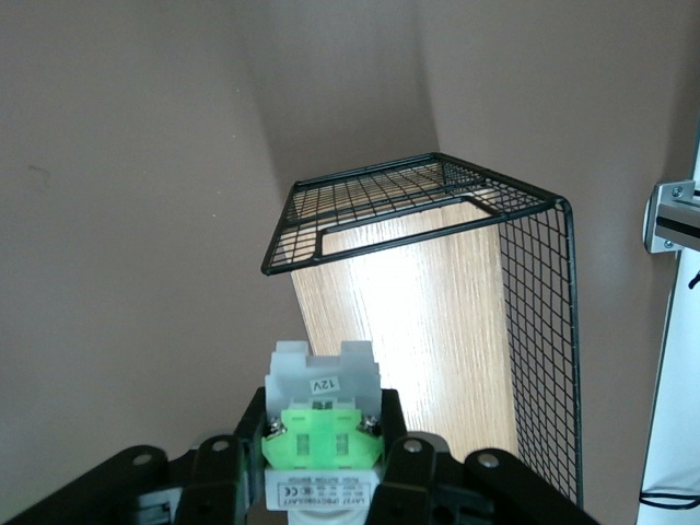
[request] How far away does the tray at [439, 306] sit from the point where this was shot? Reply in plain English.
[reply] The camera sees the tray at [439, 306] at a depth of 32.2cm.
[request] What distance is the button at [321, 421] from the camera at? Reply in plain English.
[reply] From the lens, the button at [321, 421] is about 13.3cm away.
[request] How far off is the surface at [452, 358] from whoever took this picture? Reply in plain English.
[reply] The surface at [452, 358] sits 33.6cm from the camera.
